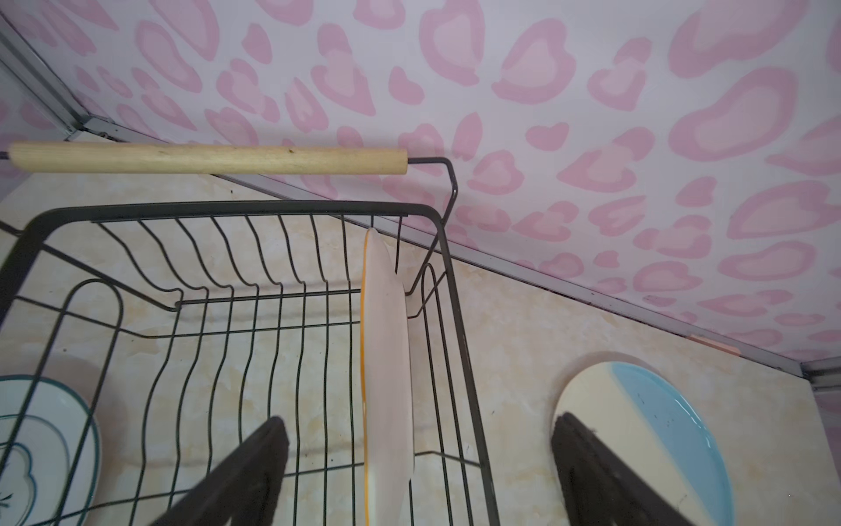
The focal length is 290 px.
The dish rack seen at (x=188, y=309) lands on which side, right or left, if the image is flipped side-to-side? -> right
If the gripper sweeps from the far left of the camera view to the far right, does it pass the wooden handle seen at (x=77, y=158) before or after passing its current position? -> before
